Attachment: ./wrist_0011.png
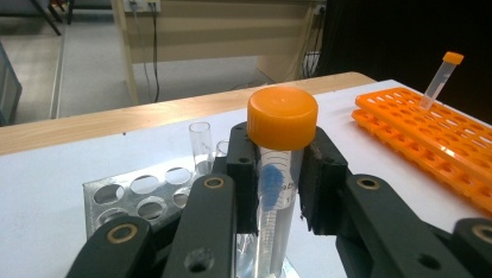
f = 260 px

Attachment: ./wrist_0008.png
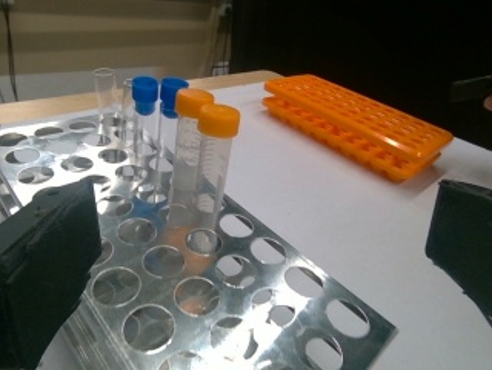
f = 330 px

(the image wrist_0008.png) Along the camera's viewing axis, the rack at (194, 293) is 14 centimeters out.
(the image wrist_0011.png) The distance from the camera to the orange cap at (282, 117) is 8 centimeters.
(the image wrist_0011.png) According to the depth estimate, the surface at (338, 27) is 136 centimeters from the camera.
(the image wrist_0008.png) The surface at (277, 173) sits 38 centimeters from the camera.
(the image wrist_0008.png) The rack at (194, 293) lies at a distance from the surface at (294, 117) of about 38 centimeters.
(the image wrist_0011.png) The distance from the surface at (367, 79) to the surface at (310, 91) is 20 centimeters.
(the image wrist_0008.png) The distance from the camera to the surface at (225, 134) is 17 centimeters.
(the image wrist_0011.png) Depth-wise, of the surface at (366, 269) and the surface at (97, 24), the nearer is the surface at (366, 269).
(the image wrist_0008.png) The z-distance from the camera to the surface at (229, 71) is 164 centimeters.
